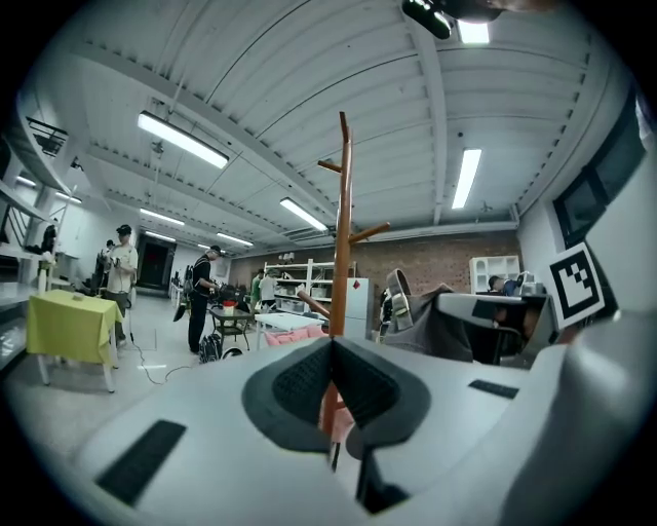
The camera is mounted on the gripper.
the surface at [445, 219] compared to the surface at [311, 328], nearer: the surface at [311, 328]
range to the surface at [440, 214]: 2.59 m
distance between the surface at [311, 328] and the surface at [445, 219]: 3.27 m
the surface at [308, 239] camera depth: 3.98 m
